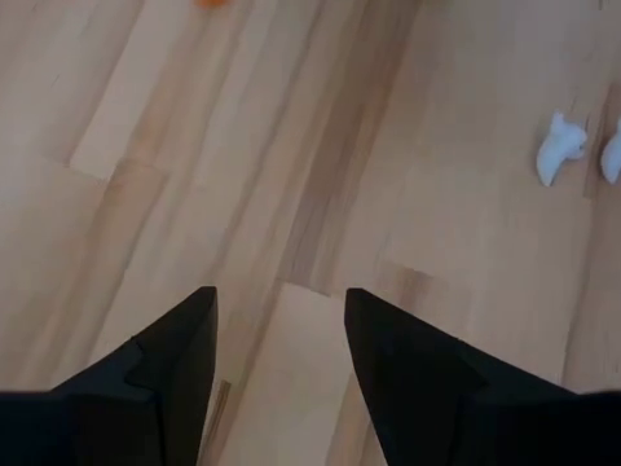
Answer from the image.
Prompt: sideways move needed to align with the small white trinket at (566, 137)?
Response: right 147mm

Prompt: How far ahead along the tool axis is the small white trinket at (566, 137) from the TCP?
Response: approx. 116mm

